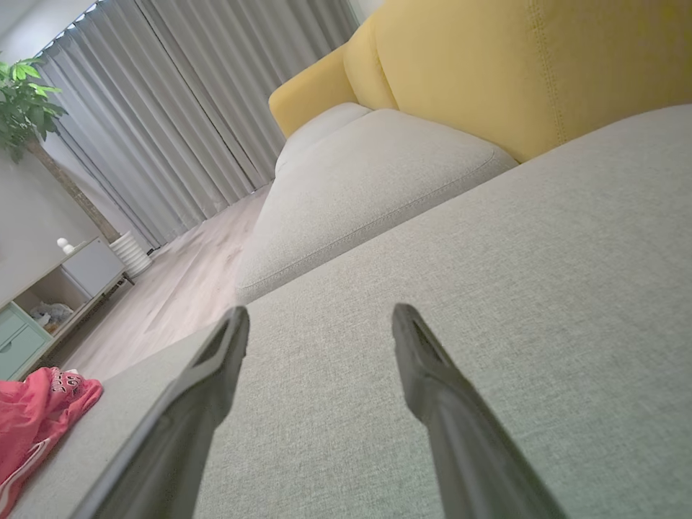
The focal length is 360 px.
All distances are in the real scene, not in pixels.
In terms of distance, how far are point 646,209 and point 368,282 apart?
0.701 ft

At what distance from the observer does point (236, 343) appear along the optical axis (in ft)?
0.290

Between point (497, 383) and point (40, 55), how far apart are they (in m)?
4.402

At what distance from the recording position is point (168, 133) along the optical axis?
3410 millimetres

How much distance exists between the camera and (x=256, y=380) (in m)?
0.292

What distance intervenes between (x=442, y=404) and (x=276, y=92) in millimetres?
3000

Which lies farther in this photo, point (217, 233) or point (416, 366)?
point (217, 233)

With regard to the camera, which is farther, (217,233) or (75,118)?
(75,118)

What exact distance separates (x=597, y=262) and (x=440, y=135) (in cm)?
58.3

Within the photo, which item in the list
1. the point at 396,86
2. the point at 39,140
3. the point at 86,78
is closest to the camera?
the point at 396,86

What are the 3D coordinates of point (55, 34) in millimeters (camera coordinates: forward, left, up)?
(2933, 2510, 1967)

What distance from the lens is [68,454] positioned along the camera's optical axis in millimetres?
346

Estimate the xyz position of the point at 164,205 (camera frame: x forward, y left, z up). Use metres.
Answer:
(3.654, 1.913, 0.577)

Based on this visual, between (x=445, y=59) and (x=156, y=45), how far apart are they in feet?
11.027

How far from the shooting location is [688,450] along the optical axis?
143mm

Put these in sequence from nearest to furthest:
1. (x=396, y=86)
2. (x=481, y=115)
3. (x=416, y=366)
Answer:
1. (x=416, y=366)
2. (x=481, y=115)
3. (x=396, y=86)

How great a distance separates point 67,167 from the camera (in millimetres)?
3242

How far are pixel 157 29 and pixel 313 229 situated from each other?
3.486m

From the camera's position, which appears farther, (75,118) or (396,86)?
(75,118)

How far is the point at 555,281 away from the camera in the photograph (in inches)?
9.57

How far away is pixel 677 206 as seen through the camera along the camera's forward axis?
0.254 meters

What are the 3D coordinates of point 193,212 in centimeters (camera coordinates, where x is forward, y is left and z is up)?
(371.0, 162.3, 50.4)

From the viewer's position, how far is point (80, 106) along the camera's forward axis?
3.239 meters
